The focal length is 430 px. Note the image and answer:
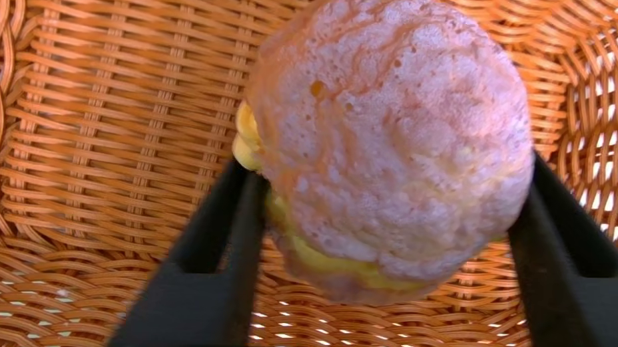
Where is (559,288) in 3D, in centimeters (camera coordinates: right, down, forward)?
(4.8, 2.2, 7.9)

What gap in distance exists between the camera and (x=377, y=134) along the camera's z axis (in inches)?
3.29

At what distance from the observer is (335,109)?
0.284 feet

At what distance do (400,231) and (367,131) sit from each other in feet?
0.07

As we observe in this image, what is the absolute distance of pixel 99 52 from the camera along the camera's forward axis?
177 mm

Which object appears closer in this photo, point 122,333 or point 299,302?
point 122,333

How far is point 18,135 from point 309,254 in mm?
141

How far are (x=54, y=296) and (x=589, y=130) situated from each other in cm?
21.9

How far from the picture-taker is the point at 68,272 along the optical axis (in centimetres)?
17.6

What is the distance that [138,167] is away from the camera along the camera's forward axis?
0.18m

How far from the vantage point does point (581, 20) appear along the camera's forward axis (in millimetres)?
160

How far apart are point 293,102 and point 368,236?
32 millimetres

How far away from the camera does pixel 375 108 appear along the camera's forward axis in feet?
0.27

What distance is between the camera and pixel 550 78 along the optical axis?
17.9cm

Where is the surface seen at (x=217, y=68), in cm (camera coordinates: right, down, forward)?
(-3.7, -4.3, 18.0)

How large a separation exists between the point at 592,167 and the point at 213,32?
0.544 feet

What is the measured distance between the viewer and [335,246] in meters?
0.09

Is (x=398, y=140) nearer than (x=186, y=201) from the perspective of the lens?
Yes

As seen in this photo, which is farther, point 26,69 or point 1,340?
point 26,69

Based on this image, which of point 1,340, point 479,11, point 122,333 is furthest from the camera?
point 479,11

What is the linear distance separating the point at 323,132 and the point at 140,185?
120mm

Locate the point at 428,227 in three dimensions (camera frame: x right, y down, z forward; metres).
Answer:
(0.024, 0.011, 0.087)

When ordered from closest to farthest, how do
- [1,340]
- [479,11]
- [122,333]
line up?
[122,333]
[1,340]
[479,11]
